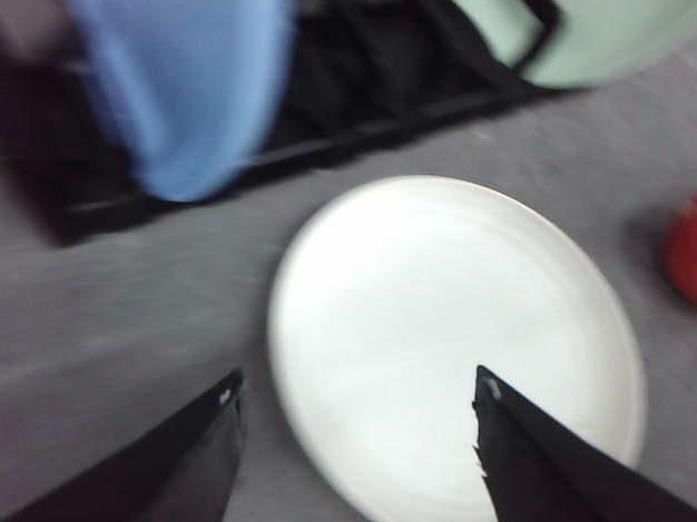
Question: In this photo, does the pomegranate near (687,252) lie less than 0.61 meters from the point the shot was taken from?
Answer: Yes.

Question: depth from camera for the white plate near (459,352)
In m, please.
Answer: 0.294 meters.

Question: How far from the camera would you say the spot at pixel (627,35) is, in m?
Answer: 0.344 meters.

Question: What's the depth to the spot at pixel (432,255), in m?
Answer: 0.317 meters.

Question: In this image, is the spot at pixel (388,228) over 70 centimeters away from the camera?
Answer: No.

